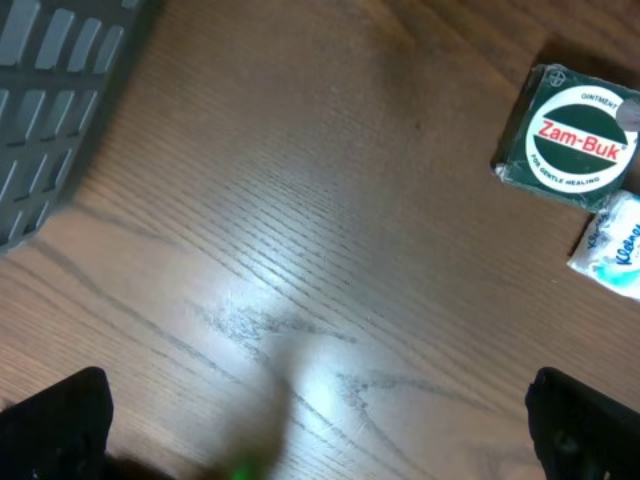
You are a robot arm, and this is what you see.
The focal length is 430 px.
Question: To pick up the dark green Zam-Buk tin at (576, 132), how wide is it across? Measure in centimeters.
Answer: 6.5

